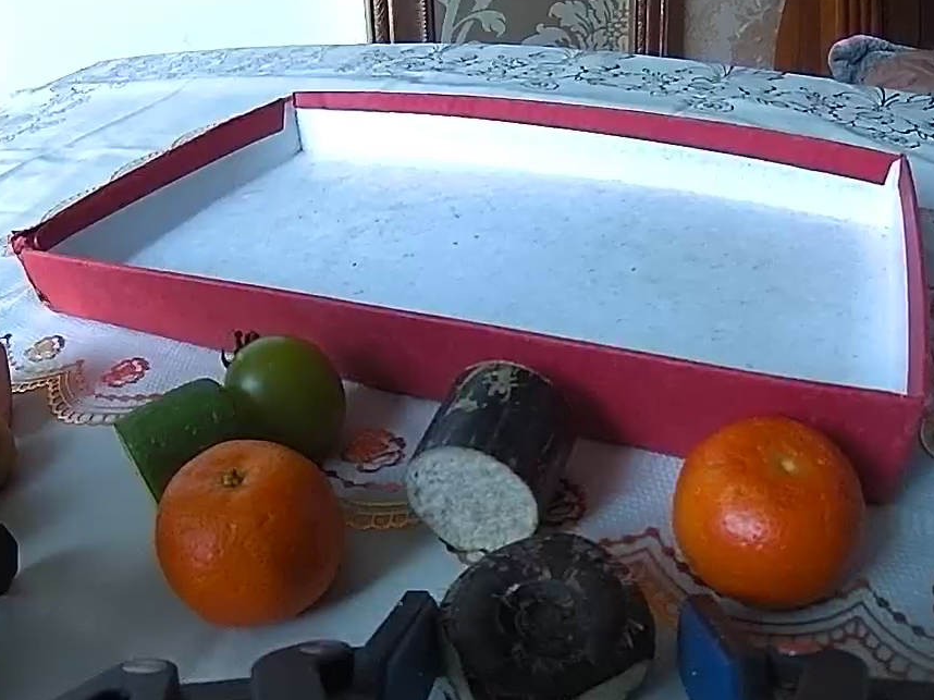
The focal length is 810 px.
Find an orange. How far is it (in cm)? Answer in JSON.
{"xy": [765, 500], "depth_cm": 16.1}
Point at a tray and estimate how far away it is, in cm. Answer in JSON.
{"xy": [692, 274], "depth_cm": 29.2}
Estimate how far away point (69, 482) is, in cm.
20.6
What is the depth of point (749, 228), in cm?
32.5
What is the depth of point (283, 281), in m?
0.30
